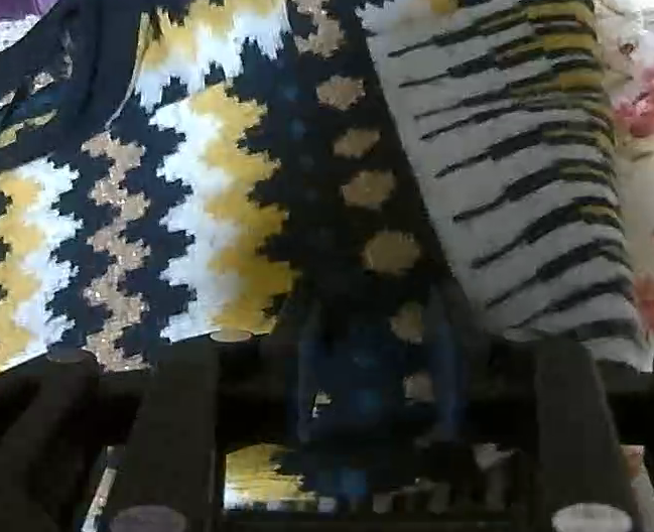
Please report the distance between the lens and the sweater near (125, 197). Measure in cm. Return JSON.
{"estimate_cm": 21.0}
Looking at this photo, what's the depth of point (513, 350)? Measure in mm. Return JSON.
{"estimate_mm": 99}
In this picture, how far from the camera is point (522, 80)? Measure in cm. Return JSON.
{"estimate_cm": 17.7}
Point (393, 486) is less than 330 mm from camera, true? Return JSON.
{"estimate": true}
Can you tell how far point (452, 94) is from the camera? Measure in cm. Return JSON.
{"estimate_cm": 18.4}
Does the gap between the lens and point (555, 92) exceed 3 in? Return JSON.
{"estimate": true}
